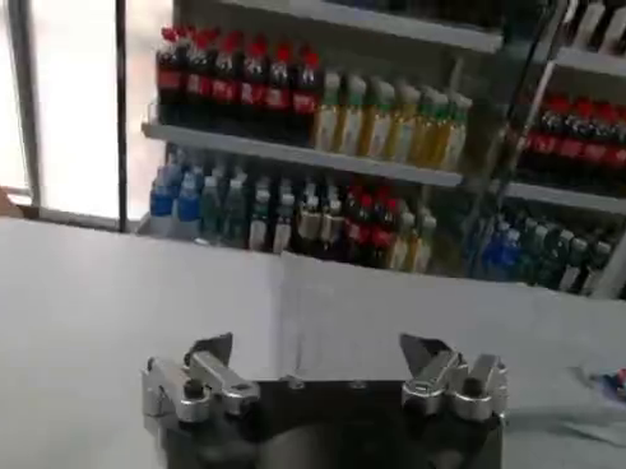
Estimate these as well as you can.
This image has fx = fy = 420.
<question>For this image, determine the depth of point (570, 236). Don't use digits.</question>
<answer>One hundred thirty-two centimetres</answer>
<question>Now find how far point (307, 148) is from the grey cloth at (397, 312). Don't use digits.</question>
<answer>Eighty-two centimetres</answer>
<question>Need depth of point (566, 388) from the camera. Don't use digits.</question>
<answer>Thirty-four centimetres</answer>
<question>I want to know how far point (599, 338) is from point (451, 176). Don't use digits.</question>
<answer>Eighty-three centimetres</answer>
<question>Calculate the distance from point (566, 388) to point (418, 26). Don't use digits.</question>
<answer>Ninety-six centimetres</answer>
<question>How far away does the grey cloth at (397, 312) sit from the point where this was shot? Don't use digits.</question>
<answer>Forty centimetres</answer>
